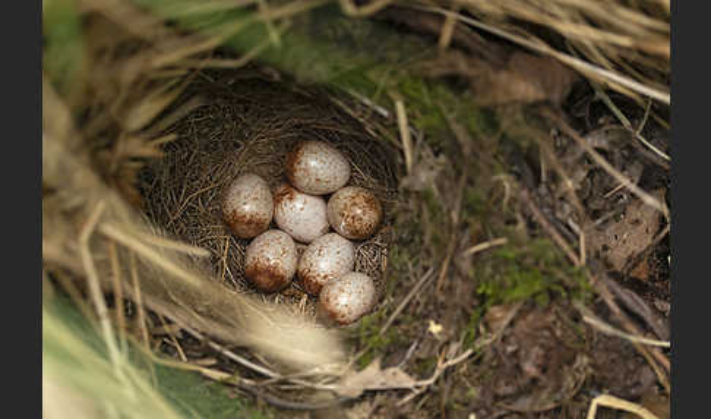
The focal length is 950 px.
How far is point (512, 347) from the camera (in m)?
0.197
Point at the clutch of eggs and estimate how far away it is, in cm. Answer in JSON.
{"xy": [307, 229], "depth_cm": 24.9}
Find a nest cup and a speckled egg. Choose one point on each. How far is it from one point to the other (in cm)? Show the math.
Nest cup: pixel (259, 150), depth ≈ 24.8 cm
Speckled egg: pixel (316, 167), depth ≈ 23.9 cm
Gap in the image plane ≈ 1.6 cm
Depth gap = 24.8 - 23.9 = 0.9 cm
Total distance = sqrt(gap in the image plane^2 + depth gap^2) = sqrt(1.6^2 + 0.9^2) = 1.8 cm
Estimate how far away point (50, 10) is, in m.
0.174
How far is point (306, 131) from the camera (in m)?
0.244
